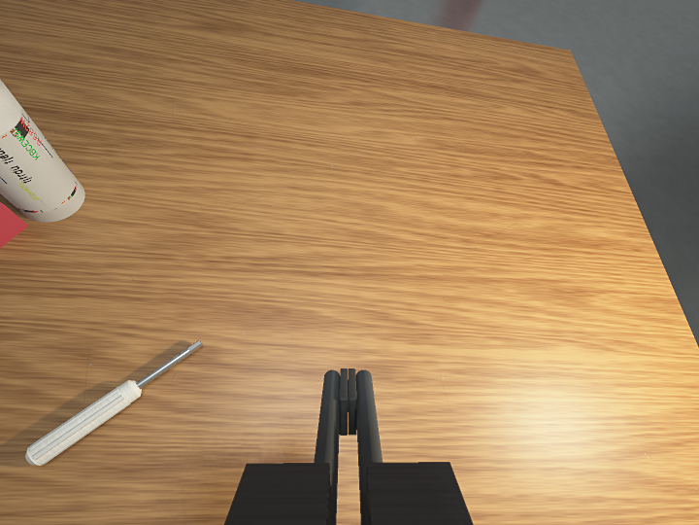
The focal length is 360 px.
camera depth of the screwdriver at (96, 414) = 25.0cm
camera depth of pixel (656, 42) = 199.5cm
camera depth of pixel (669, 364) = 36.0cm
